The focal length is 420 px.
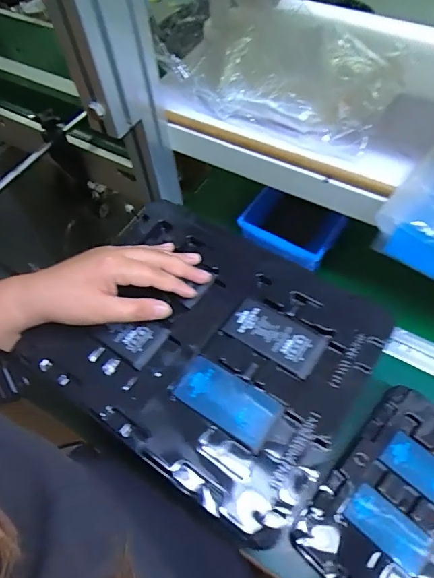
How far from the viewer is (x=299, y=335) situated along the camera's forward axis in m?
0.372

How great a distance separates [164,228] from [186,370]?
0.524 ft

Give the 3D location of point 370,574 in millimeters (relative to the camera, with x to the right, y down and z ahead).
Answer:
(153, 283, 416)

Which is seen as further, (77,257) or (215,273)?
(215,273)

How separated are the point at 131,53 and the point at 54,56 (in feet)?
1.794

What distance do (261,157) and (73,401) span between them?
0.310 metres

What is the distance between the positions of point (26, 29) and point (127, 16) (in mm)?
681

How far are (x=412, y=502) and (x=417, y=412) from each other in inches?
3.80

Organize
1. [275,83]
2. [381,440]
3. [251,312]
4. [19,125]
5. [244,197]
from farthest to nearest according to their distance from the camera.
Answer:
[19,125] > [244,197] > [381,440] > [275,83] > [251,312]

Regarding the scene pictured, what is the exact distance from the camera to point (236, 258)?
0.421 meters

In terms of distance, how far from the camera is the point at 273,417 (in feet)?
1.124

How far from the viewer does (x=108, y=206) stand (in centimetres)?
112.3

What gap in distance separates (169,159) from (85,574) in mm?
458

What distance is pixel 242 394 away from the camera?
0.352 metres

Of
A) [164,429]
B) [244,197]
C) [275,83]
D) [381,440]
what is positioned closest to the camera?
[164,429]

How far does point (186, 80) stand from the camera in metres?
0.470

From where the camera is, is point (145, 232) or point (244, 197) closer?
point (145, 232)

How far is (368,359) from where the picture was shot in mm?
356

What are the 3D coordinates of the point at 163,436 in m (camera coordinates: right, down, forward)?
(-0.043, 0.120, 0.341)

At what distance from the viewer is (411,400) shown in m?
0.496

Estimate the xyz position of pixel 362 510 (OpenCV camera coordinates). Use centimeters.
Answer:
(15.3, 23.3, 44.1)

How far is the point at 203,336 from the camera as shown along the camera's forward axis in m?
0.383
